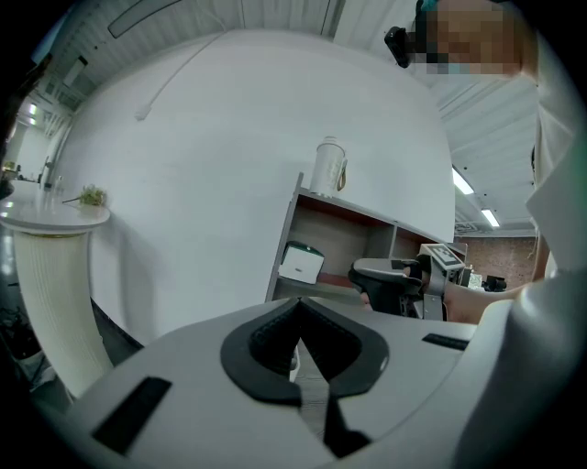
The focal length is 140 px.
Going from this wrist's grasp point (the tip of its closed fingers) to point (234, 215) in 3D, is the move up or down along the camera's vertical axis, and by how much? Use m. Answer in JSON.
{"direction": "up", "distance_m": 0.112}

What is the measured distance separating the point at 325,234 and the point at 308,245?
2.76 inches

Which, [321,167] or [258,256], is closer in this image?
[321,167]

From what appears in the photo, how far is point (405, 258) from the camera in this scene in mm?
513

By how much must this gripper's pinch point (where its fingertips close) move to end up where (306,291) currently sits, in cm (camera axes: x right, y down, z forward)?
(3.3, 15.8, 35.7)

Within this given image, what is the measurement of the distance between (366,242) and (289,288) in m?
0.330

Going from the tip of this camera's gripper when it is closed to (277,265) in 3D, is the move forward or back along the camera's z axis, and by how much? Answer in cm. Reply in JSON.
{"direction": "forward", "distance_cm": 22.5}

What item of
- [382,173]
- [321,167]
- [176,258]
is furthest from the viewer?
[382,173]

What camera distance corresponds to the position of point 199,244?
1.455 feet

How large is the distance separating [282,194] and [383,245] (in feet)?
1.240

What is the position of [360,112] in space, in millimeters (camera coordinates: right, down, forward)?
(316, -580, 503)

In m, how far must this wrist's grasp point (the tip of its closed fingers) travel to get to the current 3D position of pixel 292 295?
0.393

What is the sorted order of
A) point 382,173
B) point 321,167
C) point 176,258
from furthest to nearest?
point 382,173
point 176,258
point 321,167

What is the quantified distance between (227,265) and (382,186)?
0.670 m

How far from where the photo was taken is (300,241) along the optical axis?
0.471m

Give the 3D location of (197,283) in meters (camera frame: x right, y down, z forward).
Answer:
(-0.365, 0.192, 0.439)

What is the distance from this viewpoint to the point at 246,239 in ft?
1.503

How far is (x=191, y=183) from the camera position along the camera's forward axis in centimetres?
44.4

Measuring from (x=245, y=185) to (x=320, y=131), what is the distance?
1.222 ft

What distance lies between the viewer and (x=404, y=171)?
0.513 meters

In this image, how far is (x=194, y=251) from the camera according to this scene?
44.1 centimetres

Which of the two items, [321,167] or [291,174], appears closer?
[321,167]

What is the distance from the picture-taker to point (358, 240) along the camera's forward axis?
486mm

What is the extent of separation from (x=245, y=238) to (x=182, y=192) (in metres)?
0.318

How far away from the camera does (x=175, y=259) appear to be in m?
0.433

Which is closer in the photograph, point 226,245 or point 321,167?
point 321,167

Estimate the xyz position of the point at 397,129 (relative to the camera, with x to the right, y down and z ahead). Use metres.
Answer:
(0.529, -0.533, 0.518)
